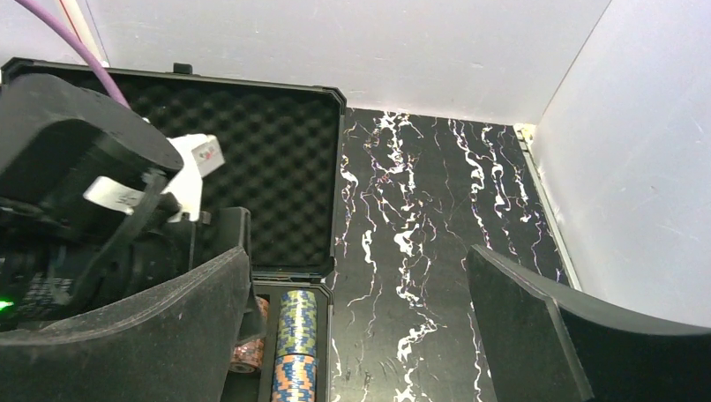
Q: Nearer to camera: the spot at (249, 83), or the spot at (395, 100)? Tell me briefly.
A: The spot at (249, 83), I think.
Q: Tell me the distance between the camera and the case located at (323, 350). Roughly is fine. Tell me briefly.
A: 15 in, roughly.
Q: What's the distance from my viewpoint to the spot at (383, 108)? Roughly is fine. Tell me briefly.
A: Estimated at 29 in.
